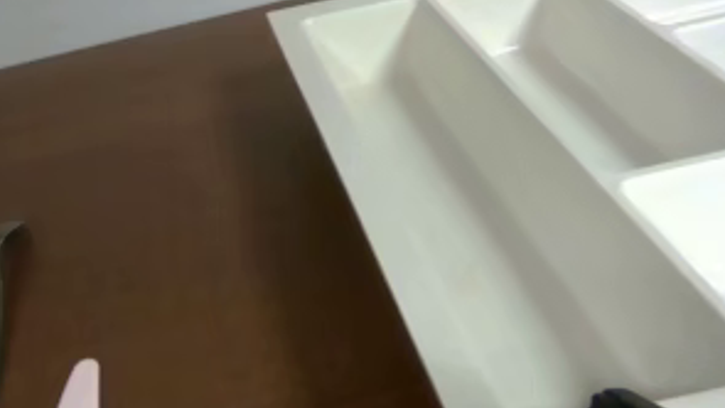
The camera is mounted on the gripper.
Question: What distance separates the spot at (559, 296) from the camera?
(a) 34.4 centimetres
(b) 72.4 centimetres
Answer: a

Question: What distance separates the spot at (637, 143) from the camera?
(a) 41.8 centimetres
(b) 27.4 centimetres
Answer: a

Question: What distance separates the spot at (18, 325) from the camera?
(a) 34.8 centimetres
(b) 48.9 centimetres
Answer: a

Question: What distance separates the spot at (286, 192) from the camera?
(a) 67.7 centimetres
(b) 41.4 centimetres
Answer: b

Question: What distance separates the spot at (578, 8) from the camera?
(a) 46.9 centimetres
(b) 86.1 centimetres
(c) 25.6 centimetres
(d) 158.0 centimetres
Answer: a

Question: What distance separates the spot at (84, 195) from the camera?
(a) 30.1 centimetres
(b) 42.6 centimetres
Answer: b

